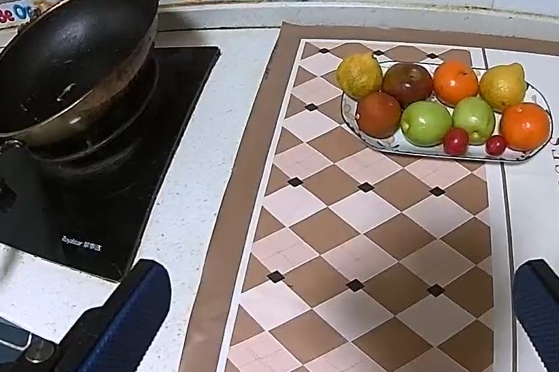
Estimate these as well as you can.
Going straight to the black wok near (69, 63) from the fruit near (425, 122), does the wrist move toward the image's left or right side?

Left

Looking from the camera, where would a wedge on the fruit near (425, 122) stop it from drifting sideways into the black wok near (69, 63), right or left?

Left

